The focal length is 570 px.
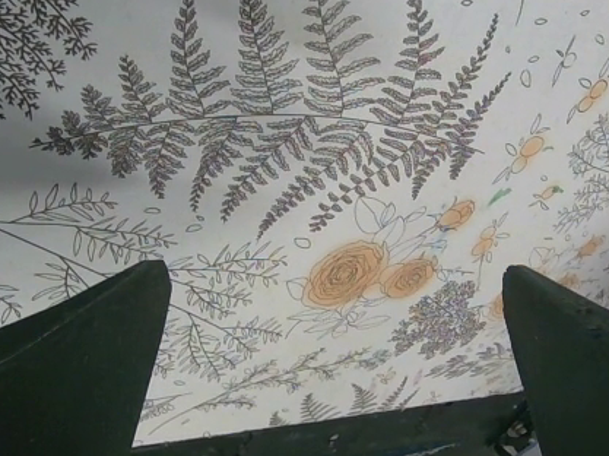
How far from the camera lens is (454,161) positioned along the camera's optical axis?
22.6cm

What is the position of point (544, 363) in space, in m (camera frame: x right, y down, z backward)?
(0.051, 0.029, -0.119)

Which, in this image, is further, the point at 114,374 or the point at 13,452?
the point at 114,374

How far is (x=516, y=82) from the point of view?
210mm

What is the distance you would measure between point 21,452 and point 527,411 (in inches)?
20.35

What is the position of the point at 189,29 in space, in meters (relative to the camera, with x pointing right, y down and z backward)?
(-0.029, -0.050, -0.145)

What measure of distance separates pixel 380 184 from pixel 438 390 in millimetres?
224

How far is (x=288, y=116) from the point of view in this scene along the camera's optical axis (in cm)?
17.6

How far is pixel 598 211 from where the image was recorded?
1.027 ft

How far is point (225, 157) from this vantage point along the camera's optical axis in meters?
0.177

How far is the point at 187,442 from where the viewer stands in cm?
29.0

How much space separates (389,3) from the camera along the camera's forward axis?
163 millimetres

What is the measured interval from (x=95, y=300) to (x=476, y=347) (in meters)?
0.301

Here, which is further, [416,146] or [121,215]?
[416,146]

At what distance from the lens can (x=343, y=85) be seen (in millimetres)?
177

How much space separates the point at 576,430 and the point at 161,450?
23.0 centimetres

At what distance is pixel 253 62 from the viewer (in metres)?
0.159

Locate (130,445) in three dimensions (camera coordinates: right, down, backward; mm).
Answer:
(-38, 47, -129)

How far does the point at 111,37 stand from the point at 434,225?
0.524 feet

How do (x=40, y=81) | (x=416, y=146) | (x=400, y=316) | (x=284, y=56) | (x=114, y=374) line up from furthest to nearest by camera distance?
(x=400, y=316) → (x=416, y=146) → (x=284, y=56) → (x=40, y=81) → (x=114, y=374)

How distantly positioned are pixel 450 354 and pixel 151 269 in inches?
10.26

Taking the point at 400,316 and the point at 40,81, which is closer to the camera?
the point at 40,81

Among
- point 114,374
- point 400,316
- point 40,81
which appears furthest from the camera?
point 400,316
